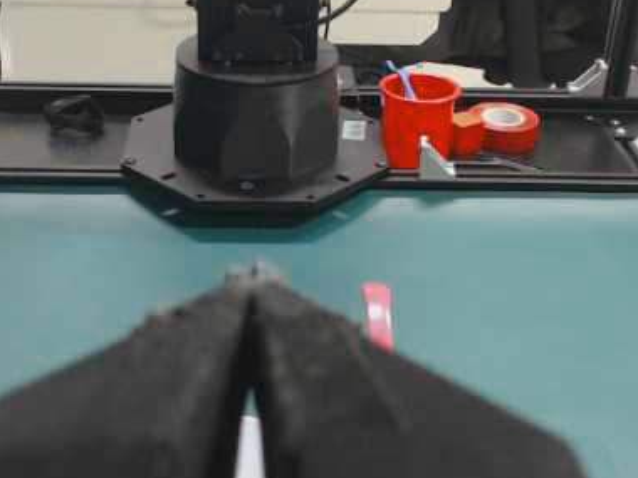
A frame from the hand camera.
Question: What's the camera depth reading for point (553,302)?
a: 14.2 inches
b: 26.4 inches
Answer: b: 26.4 inches

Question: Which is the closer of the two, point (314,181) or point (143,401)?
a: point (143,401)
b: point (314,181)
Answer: a: point (143,401)

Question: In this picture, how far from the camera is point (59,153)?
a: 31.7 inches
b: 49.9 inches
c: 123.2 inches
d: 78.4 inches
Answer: a: 31.7 inches

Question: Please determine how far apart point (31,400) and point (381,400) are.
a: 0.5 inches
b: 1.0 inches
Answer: b: 1.0 inches

